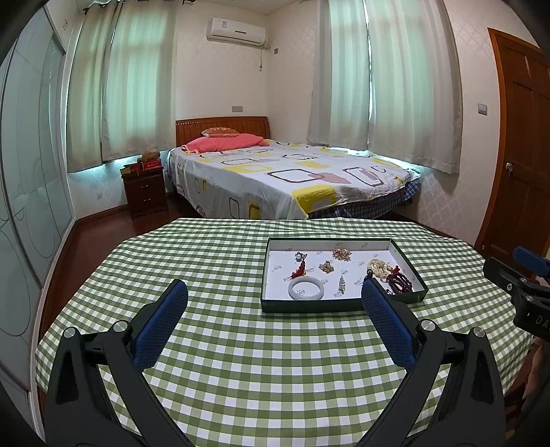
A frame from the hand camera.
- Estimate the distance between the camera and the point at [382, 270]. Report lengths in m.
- 0.43 meters
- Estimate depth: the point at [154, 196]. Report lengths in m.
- 1.95 meters
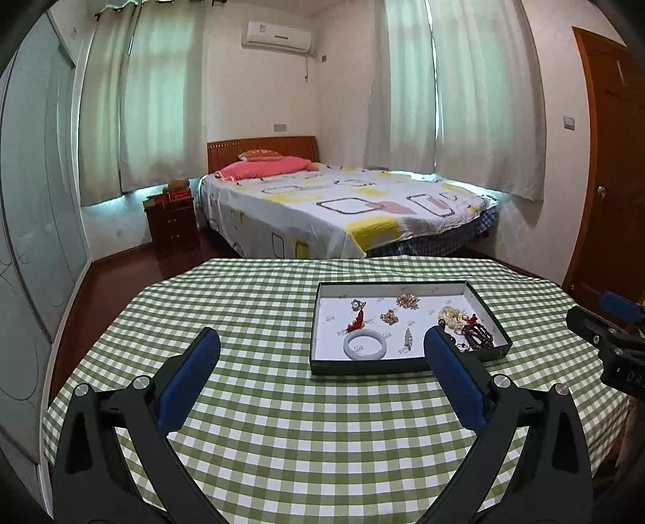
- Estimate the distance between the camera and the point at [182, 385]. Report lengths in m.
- 0.07 meters
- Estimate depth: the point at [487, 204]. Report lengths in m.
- 1.39 meters
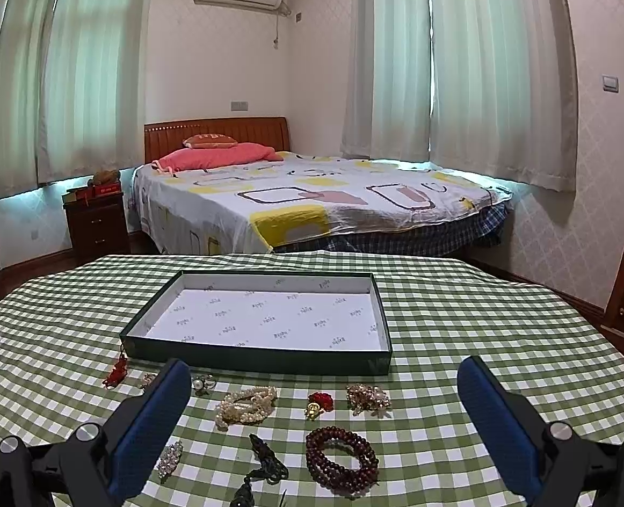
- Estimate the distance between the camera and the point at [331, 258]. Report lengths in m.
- 0.73 meters
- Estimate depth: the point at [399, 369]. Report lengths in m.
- 0.35 meters
